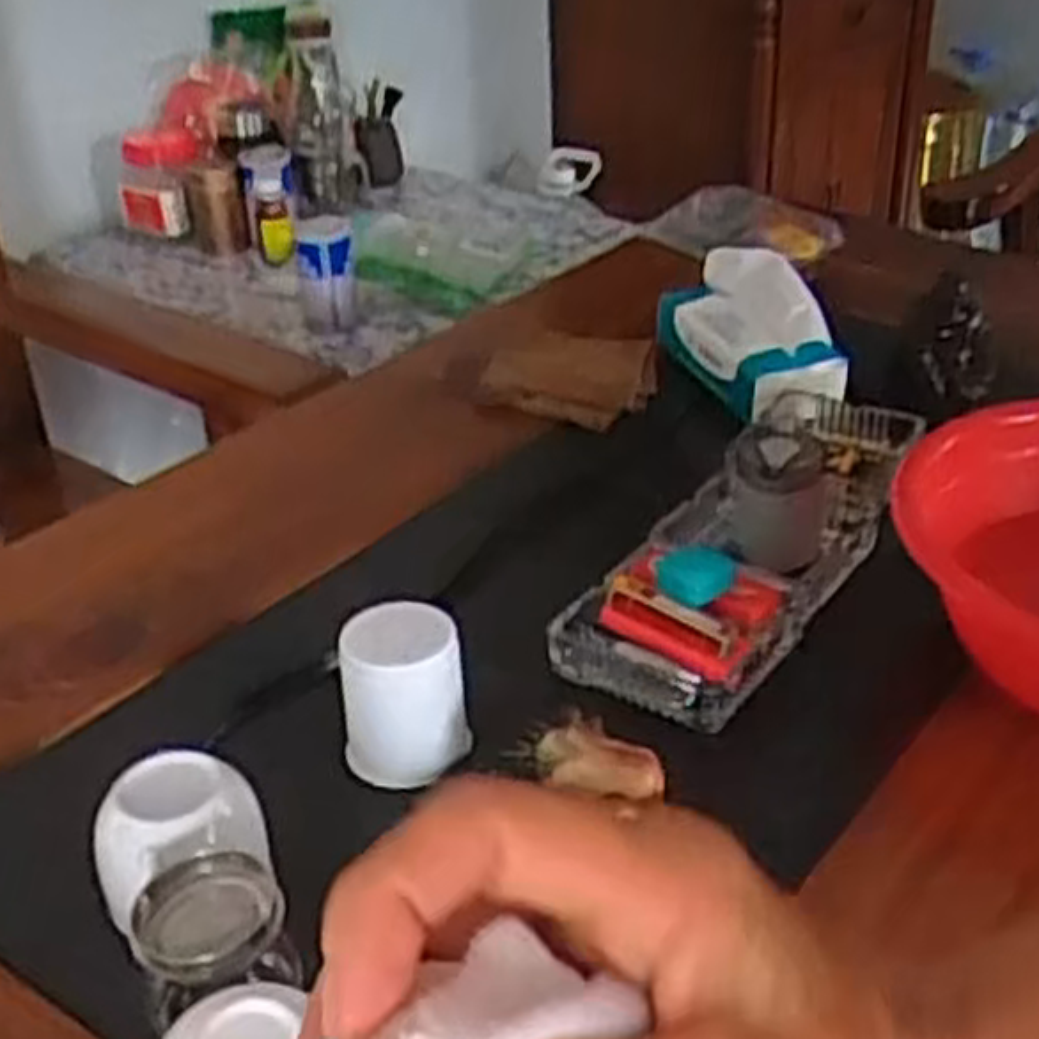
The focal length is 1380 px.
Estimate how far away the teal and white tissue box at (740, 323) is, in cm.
115.0
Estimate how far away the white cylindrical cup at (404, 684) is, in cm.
75.8
